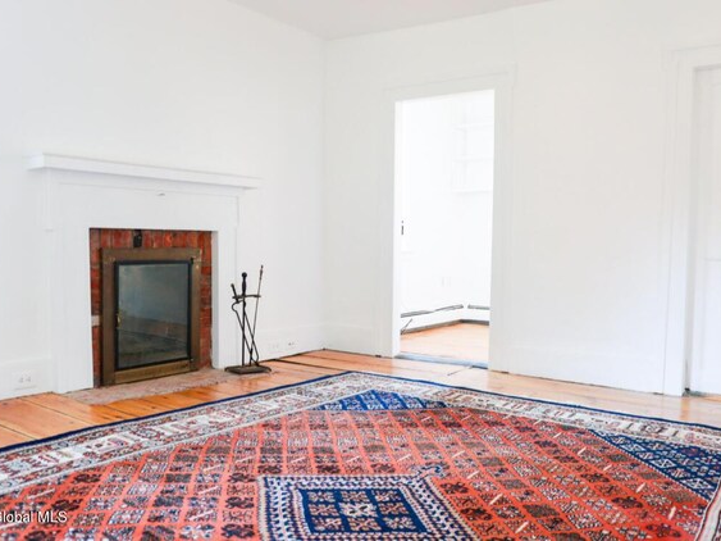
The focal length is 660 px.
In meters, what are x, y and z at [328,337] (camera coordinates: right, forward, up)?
(-0.29, 6.11, -0.62)

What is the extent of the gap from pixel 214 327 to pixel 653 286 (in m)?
3.20

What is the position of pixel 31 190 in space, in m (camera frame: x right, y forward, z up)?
(-2.00, 4.00, 0.49)

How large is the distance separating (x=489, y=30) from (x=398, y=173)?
137 centimetres

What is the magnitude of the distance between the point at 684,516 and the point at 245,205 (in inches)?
151

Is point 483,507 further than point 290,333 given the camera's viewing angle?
No

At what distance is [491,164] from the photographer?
7.81 metres

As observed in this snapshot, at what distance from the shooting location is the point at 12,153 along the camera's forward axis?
154 inches

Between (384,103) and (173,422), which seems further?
(384,103)

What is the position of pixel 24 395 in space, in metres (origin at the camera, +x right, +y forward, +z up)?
(-2.03, 3.99, -0.76)

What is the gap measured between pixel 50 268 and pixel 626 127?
3.93m

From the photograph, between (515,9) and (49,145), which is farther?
(515,9)

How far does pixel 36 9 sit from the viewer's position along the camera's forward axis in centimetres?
399

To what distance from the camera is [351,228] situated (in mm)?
5964

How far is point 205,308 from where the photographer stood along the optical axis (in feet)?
16.7

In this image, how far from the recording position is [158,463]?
2.90 meters

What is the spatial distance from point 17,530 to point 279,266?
3600mm

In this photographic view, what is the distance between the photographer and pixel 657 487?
2.74 meters

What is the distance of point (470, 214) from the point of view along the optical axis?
818cm

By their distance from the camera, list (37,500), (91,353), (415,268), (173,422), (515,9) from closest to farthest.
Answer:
(37,500) → (173,422) → (91,353) → (515,9) → (415,268)

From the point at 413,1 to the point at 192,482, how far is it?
3851 millimetres

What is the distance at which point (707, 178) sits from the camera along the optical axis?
4.50 metres

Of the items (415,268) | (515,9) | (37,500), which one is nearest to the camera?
(37,500)
